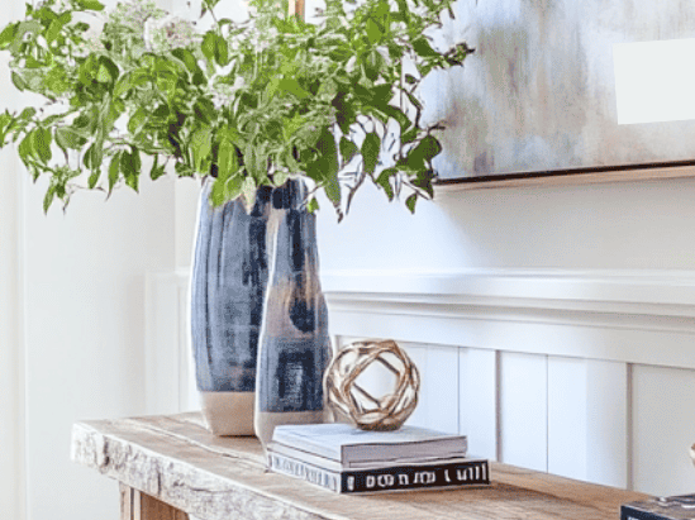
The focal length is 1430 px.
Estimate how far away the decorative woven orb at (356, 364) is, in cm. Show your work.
Opposite edges: (325, 384), (420, 384)
True size ≈ 12.6 cm
Size in the image = 420 - 325 = 95 px
Depth = focal length × true size / size in the image = 1430 × 12.6 / 95 = 189.7 cm
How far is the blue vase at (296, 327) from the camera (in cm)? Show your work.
Opposite edges: (292, 180), (291, 424)
True size ≈ 34.9 cm
Size in the image = √((292 - 291)² + (424 - 180)²) = 244 px
Depth = focal length × true size / size in the image = 1430 × 34.9 / 244 = 204.5 cm
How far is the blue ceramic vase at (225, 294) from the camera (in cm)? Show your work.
Opposite edges: (237, 198), (217, 434)
True size ≈ 36.5 cm
Size in the image = √((237 - 217)² + (434 - 198)²) = 237 px
Depth = focal length × true size / size in the image = 1430 × 36.5 / 237 = 220.2 cm
